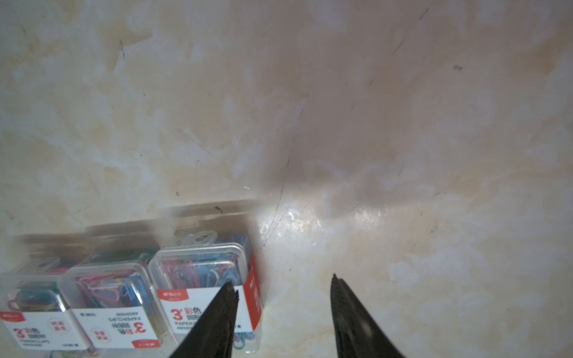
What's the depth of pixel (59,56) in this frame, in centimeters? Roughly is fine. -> The camera is 10 centimeters from pixel (59,56).
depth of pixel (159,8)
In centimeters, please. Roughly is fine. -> 9 centimeters, roughly.
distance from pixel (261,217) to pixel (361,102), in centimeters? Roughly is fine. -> Close to 8 centimeters.
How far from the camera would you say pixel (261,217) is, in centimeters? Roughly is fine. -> I'd estimate 12 centimeters.
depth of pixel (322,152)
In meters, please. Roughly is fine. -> 0.11 meters.
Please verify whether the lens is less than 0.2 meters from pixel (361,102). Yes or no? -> Yes.
